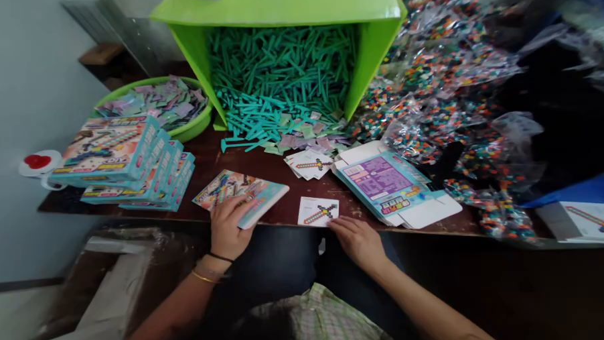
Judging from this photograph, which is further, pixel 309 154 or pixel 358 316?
pixel 309 154

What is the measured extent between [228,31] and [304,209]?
2.383ft

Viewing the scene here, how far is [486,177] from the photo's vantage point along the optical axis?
1.932ft

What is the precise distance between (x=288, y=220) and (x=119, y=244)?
61.3cm

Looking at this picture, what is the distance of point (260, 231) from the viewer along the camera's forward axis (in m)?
0.467

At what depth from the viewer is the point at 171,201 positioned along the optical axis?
45.3 centimetres

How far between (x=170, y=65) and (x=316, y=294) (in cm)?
114.6

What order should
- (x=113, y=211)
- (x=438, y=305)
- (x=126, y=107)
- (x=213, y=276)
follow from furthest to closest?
(x=126, y=107) > (x=113, y=211) > (x=438, y=305) > (x=213, y=276)

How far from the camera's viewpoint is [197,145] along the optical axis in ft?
2.049

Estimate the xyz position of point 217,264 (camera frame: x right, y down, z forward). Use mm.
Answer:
(-146, 216, 334)

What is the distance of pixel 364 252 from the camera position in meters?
0.397

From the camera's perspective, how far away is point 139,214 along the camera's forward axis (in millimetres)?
478

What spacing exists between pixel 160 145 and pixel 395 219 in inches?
21.50

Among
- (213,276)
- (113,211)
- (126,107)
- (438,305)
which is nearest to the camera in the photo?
(213,276)

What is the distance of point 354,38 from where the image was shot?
0.632 meters

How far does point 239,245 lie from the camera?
34.0 centimetres

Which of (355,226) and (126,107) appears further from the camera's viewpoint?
(126,107)

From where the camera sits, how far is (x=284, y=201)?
0.516 metres

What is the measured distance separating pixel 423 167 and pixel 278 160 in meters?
0.359

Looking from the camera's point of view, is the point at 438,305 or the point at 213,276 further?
the point at 438,305

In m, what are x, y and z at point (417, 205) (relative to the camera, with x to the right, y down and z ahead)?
(0.249, 0.105, 0.493)

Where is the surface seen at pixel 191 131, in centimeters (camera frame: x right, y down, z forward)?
(-30.6, -14.0, 54.7)

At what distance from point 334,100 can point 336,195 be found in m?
0.418
